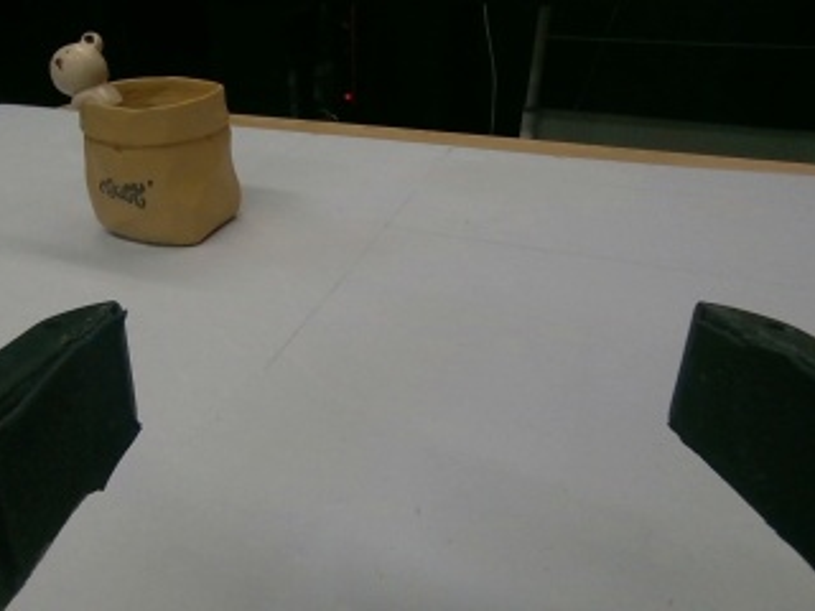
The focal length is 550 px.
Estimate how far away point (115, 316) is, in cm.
8.2
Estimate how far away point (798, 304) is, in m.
0.243
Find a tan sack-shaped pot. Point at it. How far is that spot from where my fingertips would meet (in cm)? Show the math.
Where the fingertips would meet: at (399, 347), depth ~ 11.2 cm
Tan sack-shaped pot: at (164, 187), depth ~ 28.8 cm
Forward = object depth - fingertip depth = 28.8 - 11.2 = 17.6 cm
Right of the fingertips ~ -10.8 cm
Down from the fingertips ~ -7.1 cm
Distance = sqrt(forward**2 + right**2 + down**2) = sqrt(17.6**2 + (-10.8)**2 + (-7.1)**2) = 21.8 cm
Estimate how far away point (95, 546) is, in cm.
15.8
